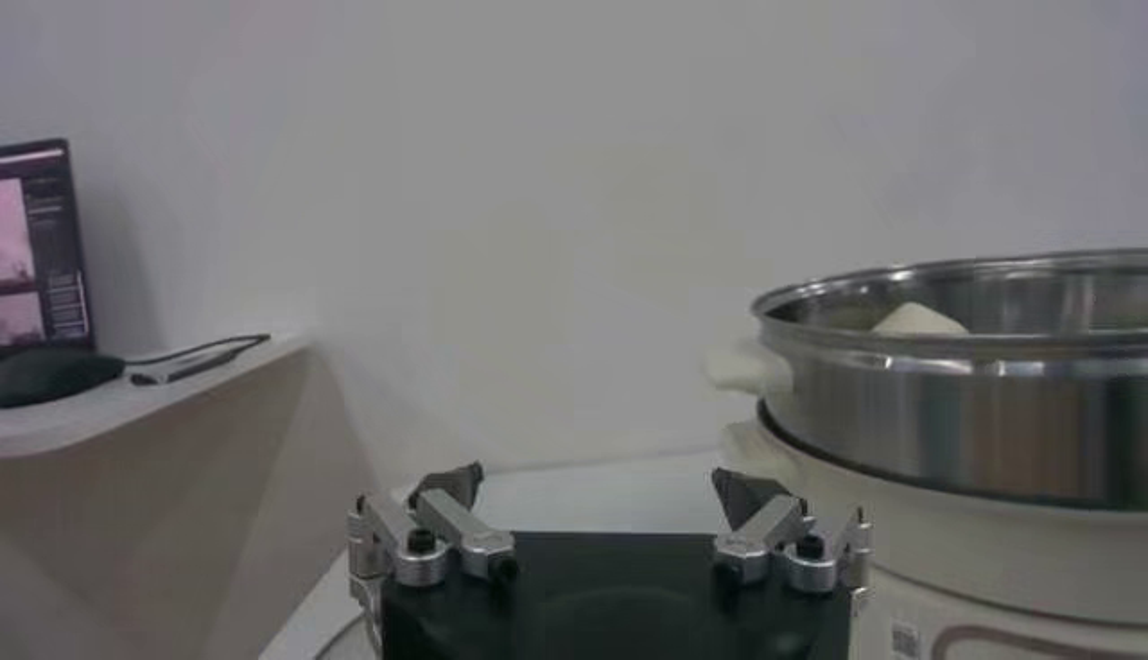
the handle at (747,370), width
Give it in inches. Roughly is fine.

2 in

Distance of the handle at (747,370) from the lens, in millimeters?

335 mm

